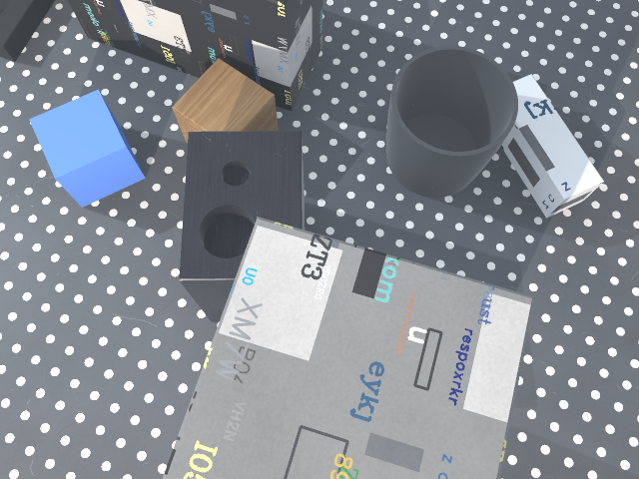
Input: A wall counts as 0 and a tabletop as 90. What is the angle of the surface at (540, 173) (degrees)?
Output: 1°
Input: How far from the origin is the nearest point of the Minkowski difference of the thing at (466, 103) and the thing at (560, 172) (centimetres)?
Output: 0.8 cm
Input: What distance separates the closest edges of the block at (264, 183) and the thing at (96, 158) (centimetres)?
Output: 4.2 cm
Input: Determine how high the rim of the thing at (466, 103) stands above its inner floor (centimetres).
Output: 5.4 cm
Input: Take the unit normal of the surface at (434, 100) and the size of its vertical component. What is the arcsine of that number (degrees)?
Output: 6°
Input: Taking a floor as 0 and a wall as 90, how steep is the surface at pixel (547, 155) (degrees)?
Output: 0°
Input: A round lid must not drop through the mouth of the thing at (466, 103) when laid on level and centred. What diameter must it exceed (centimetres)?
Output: 5.4 cm
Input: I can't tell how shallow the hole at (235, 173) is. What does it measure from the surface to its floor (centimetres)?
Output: 0.5 cm
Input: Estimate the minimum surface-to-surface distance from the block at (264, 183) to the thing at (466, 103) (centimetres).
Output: 4.6 cm
